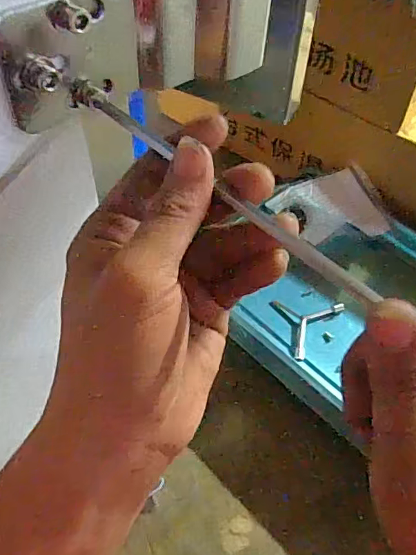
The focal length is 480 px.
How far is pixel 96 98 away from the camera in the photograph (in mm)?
230

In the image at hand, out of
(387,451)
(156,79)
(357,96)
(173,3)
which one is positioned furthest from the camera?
(357,96)

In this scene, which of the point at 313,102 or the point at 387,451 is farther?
the point at 313,102

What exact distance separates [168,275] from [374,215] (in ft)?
2.593

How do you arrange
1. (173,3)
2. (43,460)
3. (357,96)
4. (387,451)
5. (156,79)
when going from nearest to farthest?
(387,451) → (43,460) → (173,3) → (156,79) → (357,96)

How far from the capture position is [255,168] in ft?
0.641

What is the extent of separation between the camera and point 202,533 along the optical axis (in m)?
0.665

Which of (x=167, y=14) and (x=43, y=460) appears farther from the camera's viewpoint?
(x=167, y=14)

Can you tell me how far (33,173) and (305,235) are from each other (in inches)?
27.73

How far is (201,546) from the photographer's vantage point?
65.6cm

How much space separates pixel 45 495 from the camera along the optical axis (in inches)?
7.87

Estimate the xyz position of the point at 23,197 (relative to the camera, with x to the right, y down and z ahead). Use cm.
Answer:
(-9.1, -4.0, 24.6)

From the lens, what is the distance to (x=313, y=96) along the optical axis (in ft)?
2.925

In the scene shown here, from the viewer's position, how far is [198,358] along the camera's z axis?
0.221 metres

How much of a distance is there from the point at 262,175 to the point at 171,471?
23.18 inches

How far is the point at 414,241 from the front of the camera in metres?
0.856

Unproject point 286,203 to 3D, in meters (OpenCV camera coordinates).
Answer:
(0.145, -0.137, 0.872)

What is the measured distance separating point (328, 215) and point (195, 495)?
0.506 metres

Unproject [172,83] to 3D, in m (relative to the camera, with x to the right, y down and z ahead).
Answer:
(-0.019, -0.104, 0.253)

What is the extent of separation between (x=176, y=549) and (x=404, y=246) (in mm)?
603

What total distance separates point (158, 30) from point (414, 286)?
77.0 centimetres

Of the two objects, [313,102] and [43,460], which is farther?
[313,102]

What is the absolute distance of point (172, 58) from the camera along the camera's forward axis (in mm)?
244
